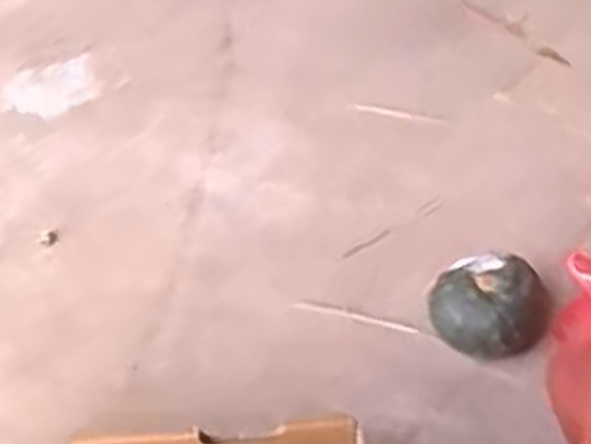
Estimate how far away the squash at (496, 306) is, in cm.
84.6
